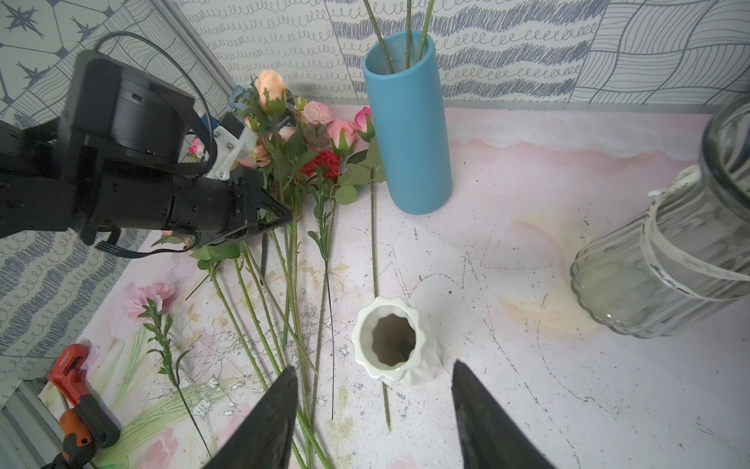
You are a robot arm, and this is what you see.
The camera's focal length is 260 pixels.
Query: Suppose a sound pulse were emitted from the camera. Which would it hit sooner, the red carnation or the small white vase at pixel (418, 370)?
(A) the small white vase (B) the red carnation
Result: A
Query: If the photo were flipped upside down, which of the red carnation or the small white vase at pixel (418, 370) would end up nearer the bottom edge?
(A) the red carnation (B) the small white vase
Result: A
